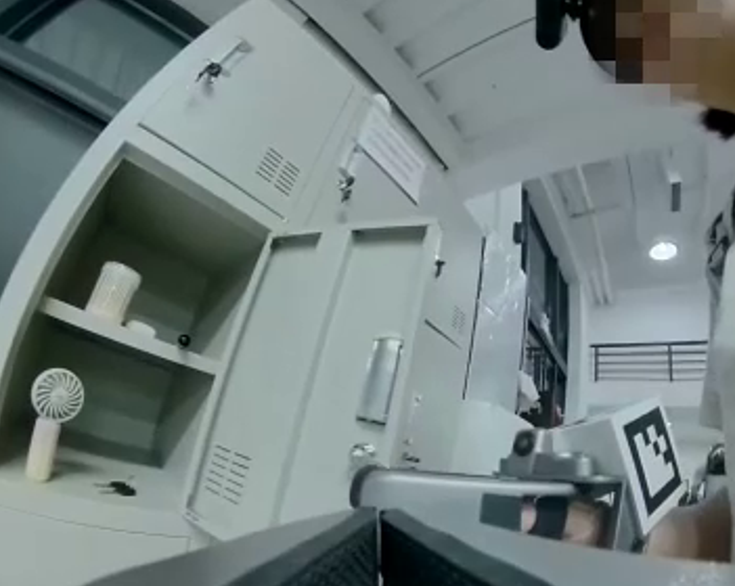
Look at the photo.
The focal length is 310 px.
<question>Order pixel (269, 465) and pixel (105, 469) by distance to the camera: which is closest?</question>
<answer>That's pixel (269, 465).</answer>
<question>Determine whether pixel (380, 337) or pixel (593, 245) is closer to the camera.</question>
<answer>The nearer one is pixel (380, 337).</answer>
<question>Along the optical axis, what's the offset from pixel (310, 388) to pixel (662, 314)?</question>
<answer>443.4 centimetres.</answer>
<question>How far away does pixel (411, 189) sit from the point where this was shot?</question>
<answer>78.4 centimetres from the camera.</answer>
